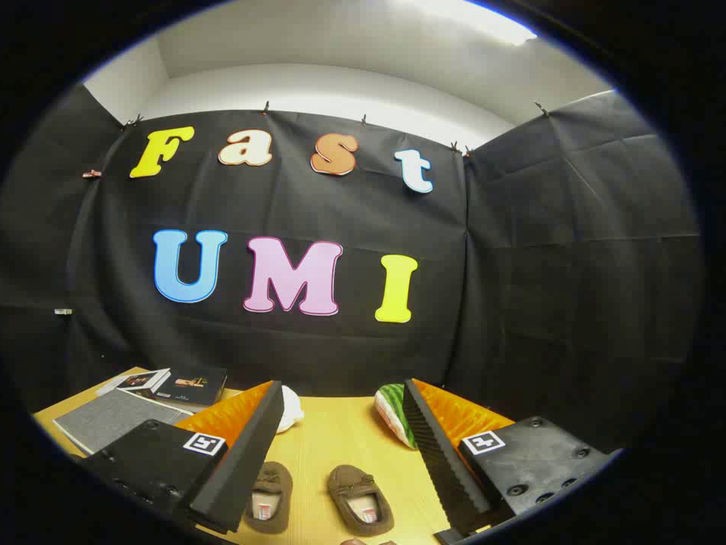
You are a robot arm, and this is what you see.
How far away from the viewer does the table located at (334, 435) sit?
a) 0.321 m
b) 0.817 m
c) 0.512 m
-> c)
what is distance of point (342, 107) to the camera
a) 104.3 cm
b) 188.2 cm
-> a)
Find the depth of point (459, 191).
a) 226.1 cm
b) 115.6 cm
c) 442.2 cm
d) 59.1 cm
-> b)
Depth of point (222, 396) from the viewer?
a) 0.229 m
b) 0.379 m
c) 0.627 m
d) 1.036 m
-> c)
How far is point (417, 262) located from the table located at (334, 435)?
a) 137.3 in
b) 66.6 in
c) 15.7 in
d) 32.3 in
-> d)
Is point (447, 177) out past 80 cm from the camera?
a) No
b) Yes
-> b)
